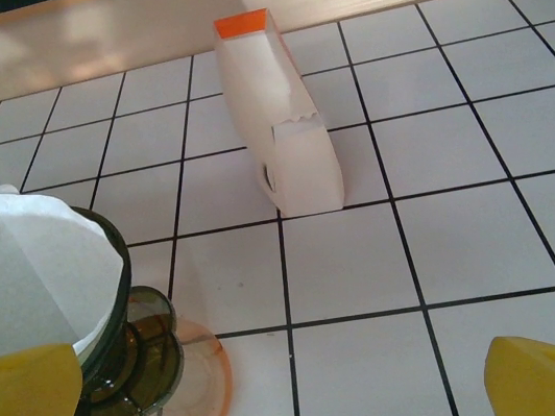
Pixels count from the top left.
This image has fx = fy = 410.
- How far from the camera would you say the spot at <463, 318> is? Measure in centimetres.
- 28.9 centimetres
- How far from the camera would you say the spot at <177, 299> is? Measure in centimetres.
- 34.4 centimetres
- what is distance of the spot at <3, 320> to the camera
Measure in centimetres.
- 19.8 centimetres
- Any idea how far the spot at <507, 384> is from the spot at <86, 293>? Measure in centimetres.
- 17.9 centimetres
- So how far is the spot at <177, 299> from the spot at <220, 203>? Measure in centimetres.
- 10.1 centimetres
